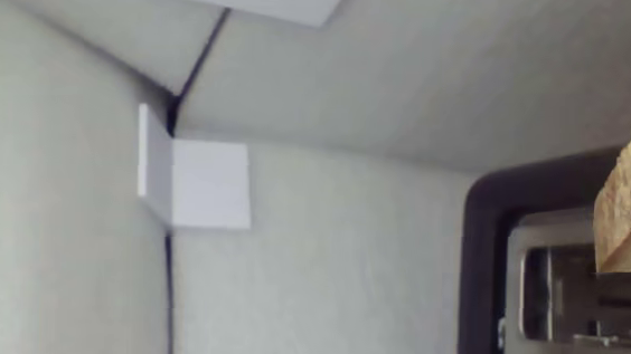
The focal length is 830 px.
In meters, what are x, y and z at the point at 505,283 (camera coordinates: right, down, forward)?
(0.122, 0.068, 0.546)

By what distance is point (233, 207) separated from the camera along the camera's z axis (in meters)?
0.642

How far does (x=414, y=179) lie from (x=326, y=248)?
115 millimetres

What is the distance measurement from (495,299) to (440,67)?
17.9 centimetres

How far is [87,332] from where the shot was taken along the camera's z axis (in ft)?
1.547

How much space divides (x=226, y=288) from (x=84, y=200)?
0.468 feet

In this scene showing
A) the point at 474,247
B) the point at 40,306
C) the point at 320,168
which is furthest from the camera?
the point at 320,168

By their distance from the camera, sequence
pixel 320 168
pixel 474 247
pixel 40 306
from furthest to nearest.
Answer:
pixel 320 168
pixel 474 247
pixel 40 306

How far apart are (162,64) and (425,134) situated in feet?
0.755

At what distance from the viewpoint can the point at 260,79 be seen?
619 millimetres

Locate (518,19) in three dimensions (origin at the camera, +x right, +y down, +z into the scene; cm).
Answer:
(14.1, -11.0, 58.2)

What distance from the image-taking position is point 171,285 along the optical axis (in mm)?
595

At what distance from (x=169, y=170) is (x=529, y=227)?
0.876 ft

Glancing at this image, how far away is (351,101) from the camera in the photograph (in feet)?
2.132

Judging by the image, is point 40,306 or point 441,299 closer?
point 40,306

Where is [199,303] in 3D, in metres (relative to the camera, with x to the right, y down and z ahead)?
(-0.083, 0.091, 0.595)

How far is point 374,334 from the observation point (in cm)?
63.7

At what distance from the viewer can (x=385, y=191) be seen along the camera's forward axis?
703mm

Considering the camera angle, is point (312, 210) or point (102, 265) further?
point (312, 210)

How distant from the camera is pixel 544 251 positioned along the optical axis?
52.4 centimetres

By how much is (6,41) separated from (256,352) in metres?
0.271

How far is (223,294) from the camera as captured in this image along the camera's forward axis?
605mm
